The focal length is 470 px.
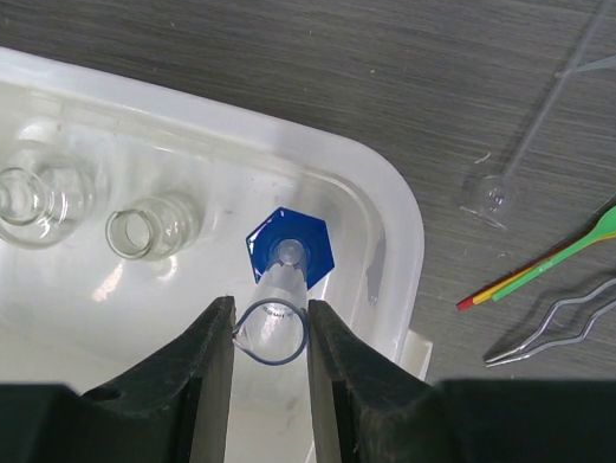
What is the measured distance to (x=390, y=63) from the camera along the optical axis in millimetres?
345

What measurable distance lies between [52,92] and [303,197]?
0.665ft

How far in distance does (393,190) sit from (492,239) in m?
0.20

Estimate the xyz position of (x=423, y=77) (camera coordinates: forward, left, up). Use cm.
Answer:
(34.4, -8.3, 11.0)

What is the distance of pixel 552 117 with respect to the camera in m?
0.34

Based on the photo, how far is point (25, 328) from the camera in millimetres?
385

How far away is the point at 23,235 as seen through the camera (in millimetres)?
315

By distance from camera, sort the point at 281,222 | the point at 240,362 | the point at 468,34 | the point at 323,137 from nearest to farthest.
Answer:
the point at 323,137 → the point at 281,222 → the point at 468,34 → the point at 240,362

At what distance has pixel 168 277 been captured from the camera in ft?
1.22

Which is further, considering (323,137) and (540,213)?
(540,213)

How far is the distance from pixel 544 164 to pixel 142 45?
311mm

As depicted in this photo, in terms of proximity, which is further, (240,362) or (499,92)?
(240,362)

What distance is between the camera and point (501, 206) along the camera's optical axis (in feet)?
1.13

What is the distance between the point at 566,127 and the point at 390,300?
0.24 meters

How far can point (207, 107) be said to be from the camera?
0.591 ft

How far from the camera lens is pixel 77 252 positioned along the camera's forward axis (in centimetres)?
37.5

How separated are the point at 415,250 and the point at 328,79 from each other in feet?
0.68

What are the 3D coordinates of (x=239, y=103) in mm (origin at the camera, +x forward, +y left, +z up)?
(355, 52, 97)

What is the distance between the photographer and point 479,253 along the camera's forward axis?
0.35 metres

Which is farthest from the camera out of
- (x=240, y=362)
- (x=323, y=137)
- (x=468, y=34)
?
(x=240, y=362)

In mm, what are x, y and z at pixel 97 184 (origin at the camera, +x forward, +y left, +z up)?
(368, 171, 39)

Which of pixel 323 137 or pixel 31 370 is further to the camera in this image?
pixel 31 370

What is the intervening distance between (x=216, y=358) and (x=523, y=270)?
31.2cm
